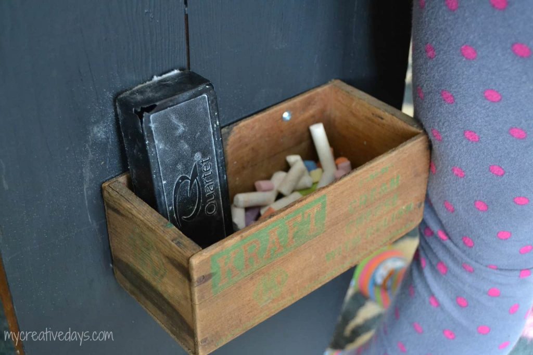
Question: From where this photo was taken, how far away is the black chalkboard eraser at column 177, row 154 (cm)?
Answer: 68.9cm

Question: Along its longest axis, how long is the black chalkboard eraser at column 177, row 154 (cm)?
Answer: 11.6cm

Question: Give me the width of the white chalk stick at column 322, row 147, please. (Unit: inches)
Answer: 0.4in

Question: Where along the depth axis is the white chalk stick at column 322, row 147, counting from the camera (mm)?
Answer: 809mm

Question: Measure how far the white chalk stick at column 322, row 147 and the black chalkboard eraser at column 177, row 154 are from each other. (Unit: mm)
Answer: 159mm

